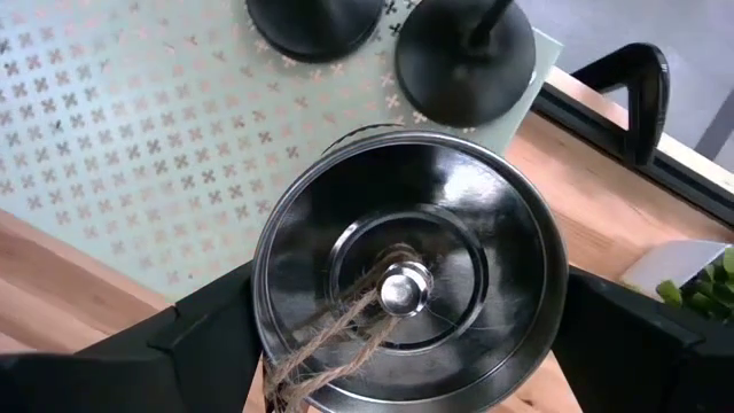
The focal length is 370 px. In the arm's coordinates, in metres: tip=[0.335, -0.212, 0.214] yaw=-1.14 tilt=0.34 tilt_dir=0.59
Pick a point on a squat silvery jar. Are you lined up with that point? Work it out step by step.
Squat silvery jar: pixel (407, 286)
Where the gripper would land: (409, 270)
Offset right in the picture ~ -0.002 m
Offset up in the picture ~ 0.003 m
Picture right, in the arm's axes = (cos(yaw), sin(yaw)) = (cos(-1.14), sin(-1.14)) = (0.418, -0.909)
Picture up, in the arm's axes = (-sin(yaw), cos(yaw)) = (0.909, 0.418)
Move = offset right * picture right + offset up * picture up = -0.002 * (0.418, -0.909) + 0.003 * (0.909, 0.418) = (0.002, 0.003) m
New position = tip + move = (0.335, -0.212) + (0.002, 0.003) = (0.337, -0.209) m
Distance to move = sqrt(0.002**2 + 0.003**2) = 0.004 m
Lined up (within 0.02 m)? 0.004 < 0.02, so yes
